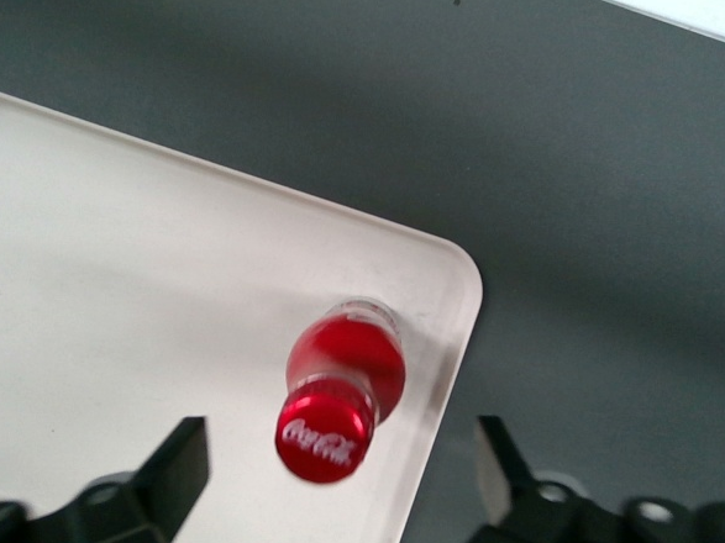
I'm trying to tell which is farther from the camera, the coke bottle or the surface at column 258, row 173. surface at column 258, row 173
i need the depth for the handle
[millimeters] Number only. Not in this picture.
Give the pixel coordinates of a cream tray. column 114, row 289
